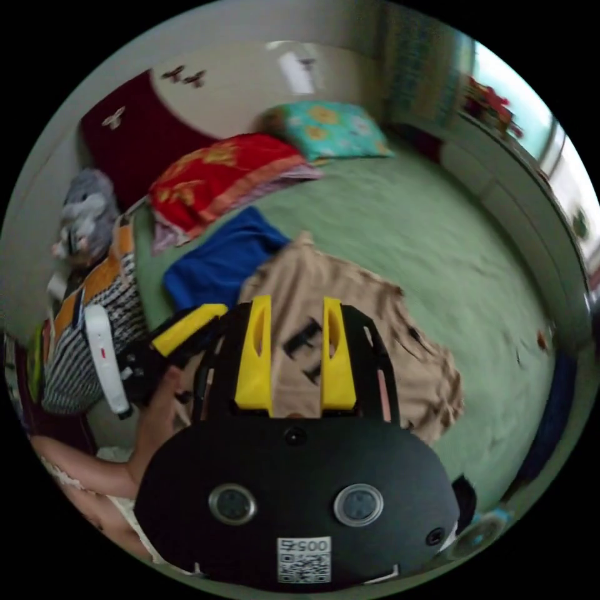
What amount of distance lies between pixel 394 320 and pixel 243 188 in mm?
586

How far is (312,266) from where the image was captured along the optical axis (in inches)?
16.12

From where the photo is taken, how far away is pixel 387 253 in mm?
429

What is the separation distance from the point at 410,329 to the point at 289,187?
0.58 m

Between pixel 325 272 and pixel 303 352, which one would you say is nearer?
pixel 303 352

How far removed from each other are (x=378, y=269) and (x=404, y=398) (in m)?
0.31

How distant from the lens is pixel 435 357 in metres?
0.33

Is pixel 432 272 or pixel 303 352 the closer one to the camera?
pixel 303 352

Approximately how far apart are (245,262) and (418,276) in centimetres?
44.0

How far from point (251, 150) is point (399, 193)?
0.57m

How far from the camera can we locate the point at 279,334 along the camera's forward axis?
0.36 m

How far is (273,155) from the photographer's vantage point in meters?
0.48

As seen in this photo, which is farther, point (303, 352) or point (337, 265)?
point (337, 265)

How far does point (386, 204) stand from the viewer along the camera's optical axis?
51.1 cm

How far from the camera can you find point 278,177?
493 millimetres

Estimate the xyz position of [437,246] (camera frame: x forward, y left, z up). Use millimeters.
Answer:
(452, -439, 189)

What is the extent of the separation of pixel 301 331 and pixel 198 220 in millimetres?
463

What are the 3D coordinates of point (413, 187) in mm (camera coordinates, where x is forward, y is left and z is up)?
(567, -483, 509)

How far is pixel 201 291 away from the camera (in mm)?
363

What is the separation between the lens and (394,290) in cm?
38.7

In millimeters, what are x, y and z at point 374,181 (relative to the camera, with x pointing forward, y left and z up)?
(561, -288, 489)
